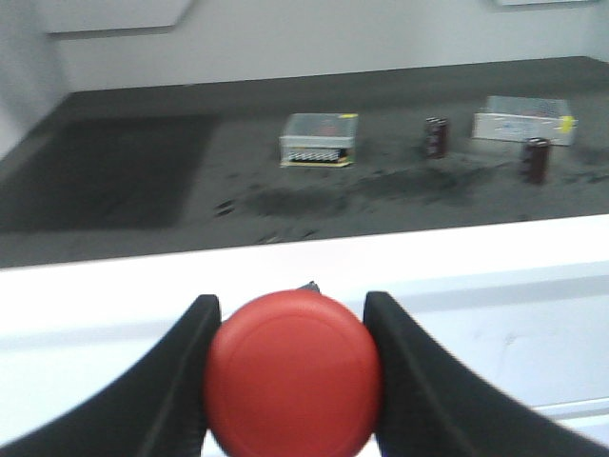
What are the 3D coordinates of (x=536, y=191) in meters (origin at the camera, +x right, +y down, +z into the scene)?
(0.286, -0.019, 0.562)

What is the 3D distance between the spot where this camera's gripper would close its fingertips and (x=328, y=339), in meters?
0.026

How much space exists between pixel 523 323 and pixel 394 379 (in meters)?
0.416

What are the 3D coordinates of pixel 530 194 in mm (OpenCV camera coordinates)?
(276, -15, 556)

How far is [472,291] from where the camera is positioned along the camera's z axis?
1.383 ft

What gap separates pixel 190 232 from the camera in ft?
1.679

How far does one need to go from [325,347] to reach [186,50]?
3.459 feet

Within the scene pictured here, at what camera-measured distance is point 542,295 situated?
17.17 inches

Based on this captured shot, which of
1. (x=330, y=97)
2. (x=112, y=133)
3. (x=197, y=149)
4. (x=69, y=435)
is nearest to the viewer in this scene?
(x=69, y=435)

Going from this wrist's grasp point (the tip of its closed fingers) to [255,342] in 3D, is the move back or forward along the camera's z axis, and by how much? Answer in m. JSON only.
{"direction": "back", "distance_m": 0.024}

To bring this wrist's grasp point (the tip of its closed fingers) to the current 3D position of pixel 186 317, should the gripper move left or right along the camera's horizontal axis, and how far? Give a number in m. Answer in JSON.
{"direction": "left", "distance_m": 0.023}

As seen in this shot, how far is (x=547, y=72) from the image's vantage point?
104.1cm

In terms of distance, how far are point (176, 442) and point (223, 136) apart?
2.362 feet

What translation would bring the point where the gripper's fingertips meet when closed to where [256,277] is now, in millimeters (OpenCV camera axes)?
(-34, 31, 290)

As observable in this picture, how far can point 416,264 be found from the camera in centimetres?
41.2

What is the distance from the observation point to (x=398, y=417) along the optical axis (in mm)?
90

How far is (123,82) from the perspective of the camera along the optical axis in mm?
1066

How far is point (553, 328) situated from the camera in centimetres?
45.9

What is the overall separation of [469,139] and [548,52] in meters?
0.636

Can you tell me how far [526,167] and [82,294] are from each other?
20.12 inches

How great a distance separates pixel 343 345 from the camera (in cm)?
9.6

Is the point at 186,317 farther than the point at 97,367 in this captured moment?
No

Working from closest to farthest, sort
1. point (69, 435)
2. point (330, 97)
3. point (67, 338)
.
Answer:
point (69, 435) < point (67, 338) < point (330, 97)

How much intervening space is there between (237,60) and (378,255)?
0.778 metres

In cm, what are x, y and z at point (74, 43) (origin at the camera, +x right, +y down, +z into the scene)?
(-46.9, -35.1, 101.2)

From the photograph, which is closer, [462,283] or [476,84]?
[462,283]

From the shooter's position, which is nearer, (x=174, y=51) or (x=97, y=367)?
(x=97, y=367)
